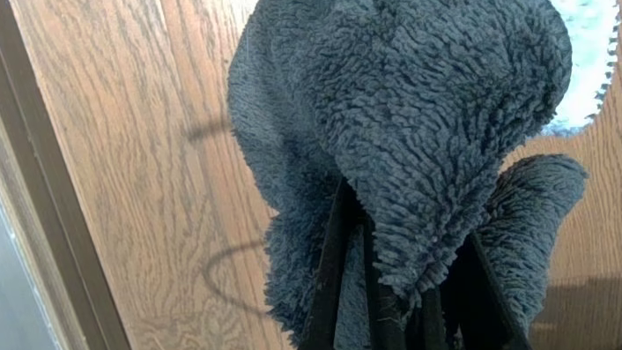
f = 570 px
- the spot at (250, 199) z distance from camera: 20 inches
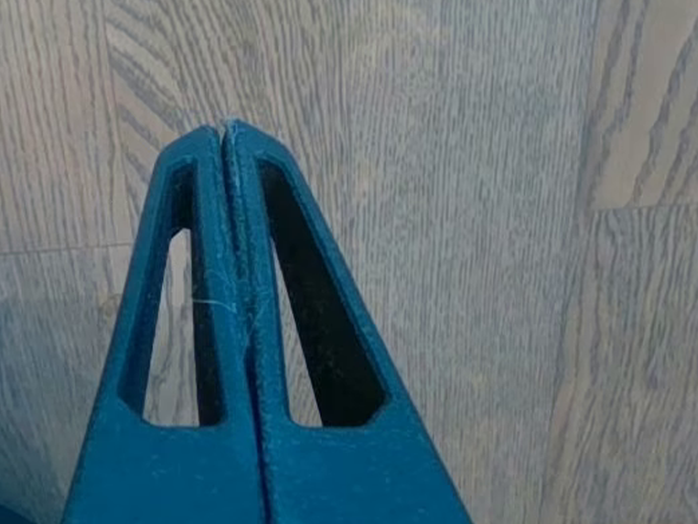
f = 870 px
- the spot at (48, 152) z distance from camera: 18 inches
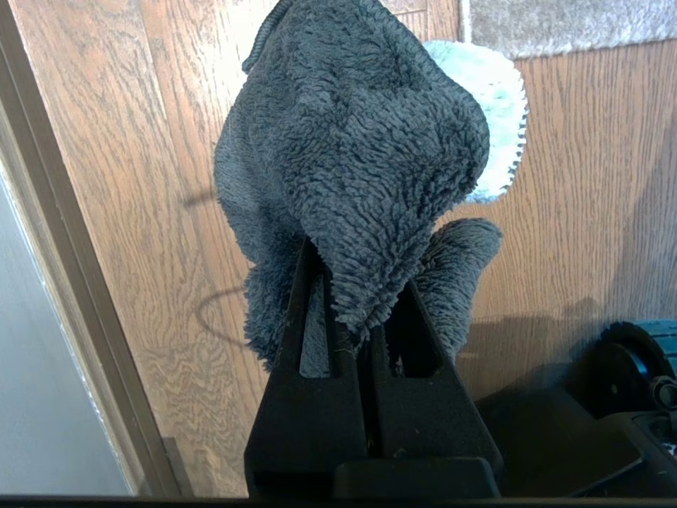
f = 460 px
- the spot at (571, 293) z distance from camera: 21 inches
